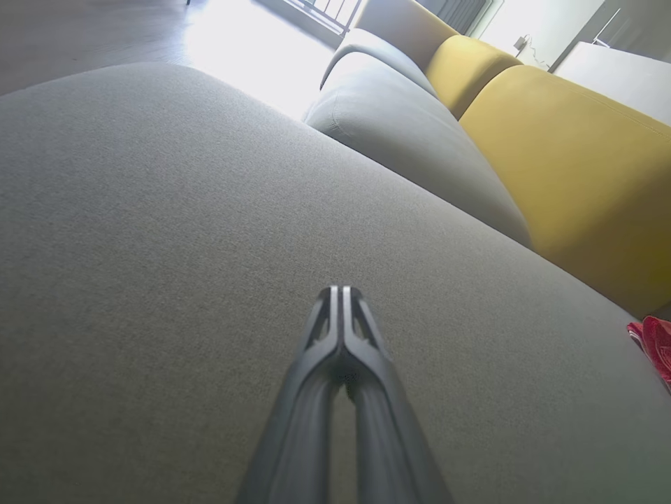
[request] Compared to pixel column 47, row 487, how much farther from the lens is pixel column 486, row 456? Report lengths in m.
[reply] about 0.090 metres
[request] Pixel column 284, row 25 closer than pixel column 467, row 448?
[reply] no
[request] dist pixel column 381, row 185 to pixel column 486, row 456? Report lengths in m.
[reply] about 0.282 metres
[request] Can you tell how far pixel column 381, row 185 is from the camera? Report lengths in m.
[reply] about 0.401 metres
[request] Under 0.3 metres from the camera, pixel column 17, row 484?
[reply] yes
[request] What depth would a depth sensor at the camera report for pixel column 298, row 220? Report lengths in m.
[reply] about 0.273 metres
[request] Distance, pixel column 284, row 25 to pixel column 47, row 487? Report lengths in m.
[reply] about 2.987 metres
